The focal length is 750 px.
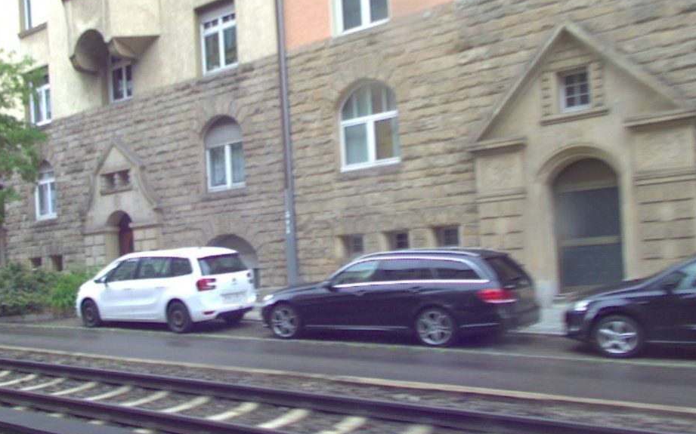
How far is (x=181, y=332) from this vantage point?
14.6 m

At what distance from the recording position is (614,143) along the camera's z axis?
15178 mm

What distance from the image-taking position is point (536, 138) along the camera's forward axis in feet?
52.3

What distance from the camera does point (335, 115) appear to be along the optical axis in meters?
18.7

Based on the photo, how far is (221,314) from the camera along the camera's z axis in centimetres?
1463

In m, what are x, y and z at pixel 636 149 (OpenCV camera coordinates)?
(5.17, -1.18, 14.88)

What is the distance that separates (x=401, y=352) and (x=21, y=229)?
62.3 ft

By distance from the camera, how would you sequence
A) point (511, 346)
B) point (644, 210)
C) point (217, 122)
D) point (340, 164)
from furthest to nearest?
point (217, 122) > point (340, 164) > point (644, 210) > point (511, 346)

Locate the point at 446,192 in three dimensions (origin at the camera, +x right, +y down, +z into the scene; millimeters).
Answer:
(2081, -488, 17016)

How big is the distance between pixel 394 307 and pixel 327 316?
1263 millimetres

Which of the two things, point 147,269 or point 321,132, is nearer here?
point 147,269

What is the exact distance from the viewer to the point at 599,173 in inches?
629

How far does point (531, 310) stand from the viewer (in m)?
12.0

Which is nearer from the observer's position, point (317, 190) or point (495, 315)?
point (495, 315)

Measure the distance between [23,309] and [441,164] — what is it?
11.0 m

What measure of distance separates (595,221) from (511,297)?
5.12 meters

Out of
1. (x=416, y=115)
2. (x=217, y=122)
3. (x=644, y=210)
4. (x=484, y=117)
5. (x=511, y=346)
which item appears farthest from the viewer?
(x=217, y=122)

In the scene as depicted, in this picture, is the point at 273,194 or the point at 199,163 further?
the point at 199,163

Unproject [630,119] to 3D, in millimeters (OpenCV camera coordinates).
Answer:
(5040, -1686, 14838)

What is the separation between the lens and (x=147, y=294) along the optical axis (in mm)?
15132

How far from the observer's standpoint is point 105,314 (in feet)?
52.2

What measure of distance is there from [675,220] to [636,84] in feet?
8.28

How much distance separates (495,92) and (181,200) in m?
9.30
